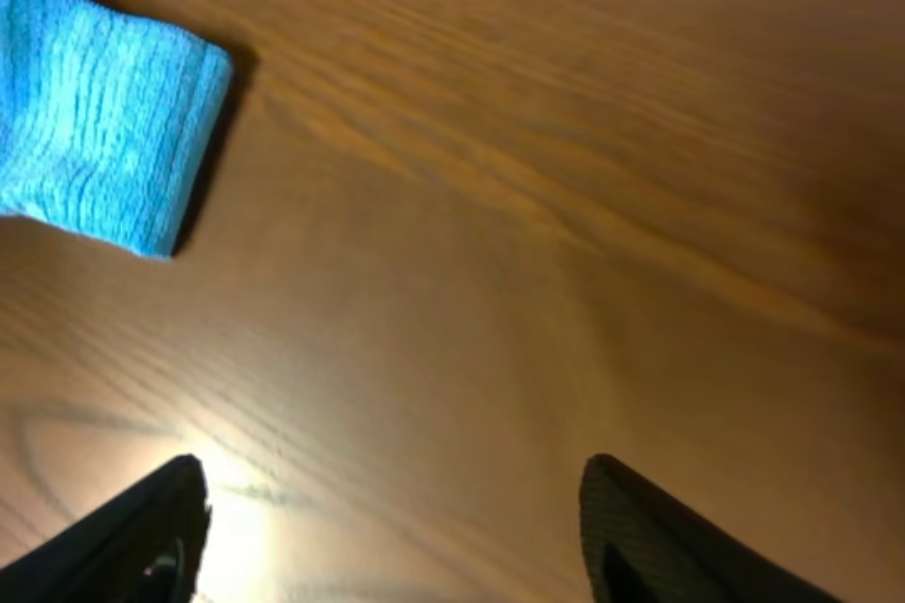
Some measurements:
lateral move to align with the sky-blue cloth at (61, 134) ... Left by 0.18 meters
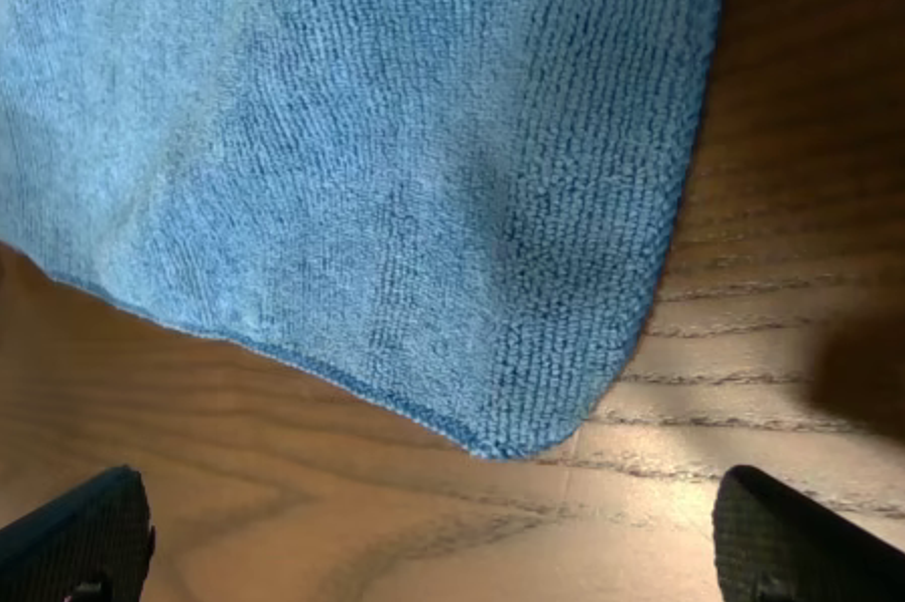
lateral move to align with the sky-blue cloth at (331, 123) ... Left by 0.02 meters
